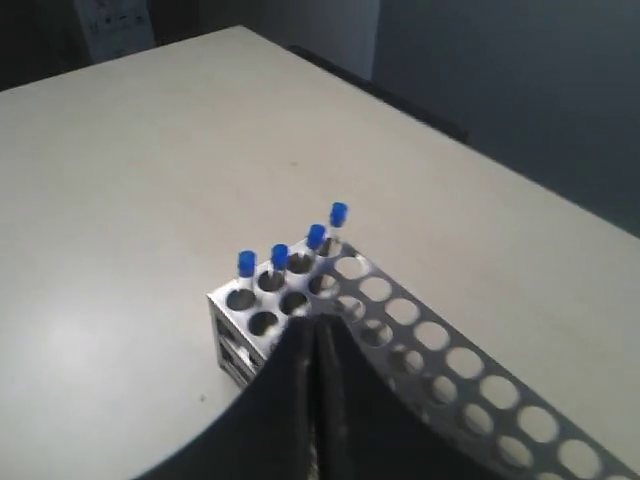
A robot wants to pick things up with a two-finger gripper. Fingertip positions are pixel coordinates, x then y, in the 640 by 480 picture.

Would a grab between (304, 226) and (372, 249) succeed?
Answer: Yes

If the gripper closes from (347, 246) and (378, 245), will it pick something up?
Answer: No

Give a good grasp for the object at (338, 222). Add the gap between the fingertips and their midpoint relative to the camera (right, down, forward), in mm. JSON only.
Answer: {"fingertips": [[320, 239], [352, 236]], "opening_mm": 25, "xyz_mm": [14, 14, 379]}

